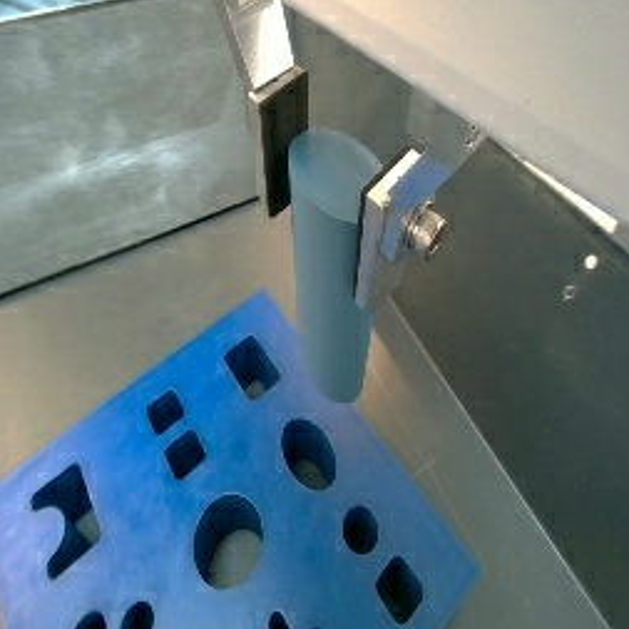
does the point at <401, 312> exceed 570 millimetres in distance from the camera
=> No.
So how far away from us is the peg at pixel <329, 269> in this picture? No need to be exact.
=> About 142 millimetres.
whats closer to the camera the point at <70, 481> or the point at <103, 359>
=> The point at <70, 481>.
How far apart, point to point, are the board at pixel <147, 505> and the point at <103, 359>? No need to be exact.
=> About 165 millimetres.
